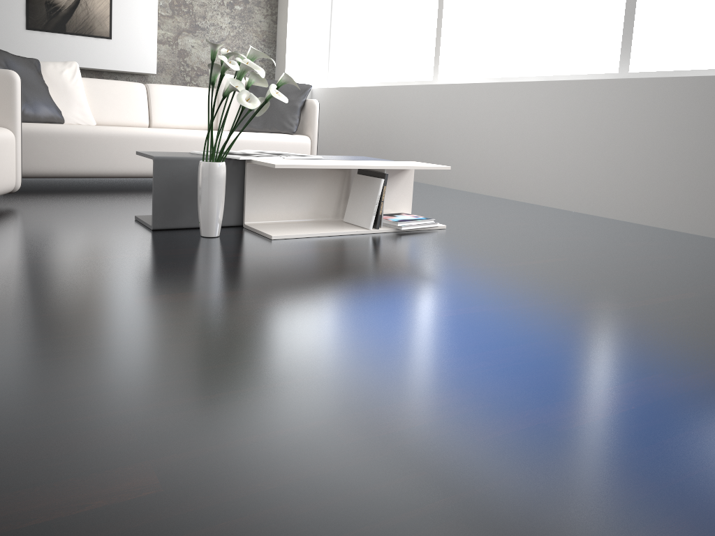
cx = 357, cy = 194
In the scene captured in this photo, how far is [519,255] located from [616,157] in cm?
167

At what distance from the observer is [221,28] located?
6.90 m

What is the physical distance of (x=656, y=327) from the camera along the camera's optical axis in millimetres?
1678

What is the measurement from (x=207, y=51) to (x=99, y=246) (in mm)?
4993

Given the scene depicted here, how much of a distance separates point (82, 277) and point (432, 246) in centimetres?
139

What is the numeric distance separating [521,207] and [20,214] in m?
2.97

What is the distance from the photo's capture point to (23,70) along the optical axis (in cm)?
385

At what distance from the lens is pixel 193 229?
2.68 m

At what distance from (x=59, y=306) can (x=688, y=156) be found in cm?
325

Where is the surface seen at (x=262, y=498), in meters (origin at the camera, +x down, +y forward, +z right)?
(0.41, 0.82, -0.13)

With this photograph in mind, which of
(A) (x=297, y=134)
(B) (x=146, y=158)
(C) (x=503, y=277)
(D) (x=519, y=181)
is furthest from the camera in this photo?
(A) (x=297, y=134)

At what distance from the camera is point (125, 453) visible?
2.99 ft

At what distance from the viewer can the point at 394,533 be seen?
2.53 feet

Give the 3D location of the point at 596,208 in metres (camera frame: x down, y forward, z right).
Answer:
(0.09, 3.95, 1.54)

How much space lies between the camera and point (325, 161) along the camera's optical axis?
9.41ft

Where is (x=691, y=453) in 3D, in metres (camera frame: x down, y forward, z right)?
(0.43, 1.01, 0.55)

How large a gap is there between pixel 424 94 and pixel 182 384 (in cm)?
457

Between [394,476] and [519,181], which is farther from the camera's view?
[519,181]

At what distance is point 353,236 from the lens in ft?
9.01

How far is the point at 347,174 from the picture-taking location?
3060 millimetres

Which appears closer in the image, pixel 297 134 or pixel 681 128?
pixel 681 128

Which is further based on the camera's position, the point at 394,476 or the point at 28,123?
the point at 28,123

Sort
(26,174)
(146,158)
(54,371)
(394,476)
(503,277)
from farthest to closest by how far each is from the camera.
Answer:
(146,158), (26,174), (503,277), (54,371), (394,476)
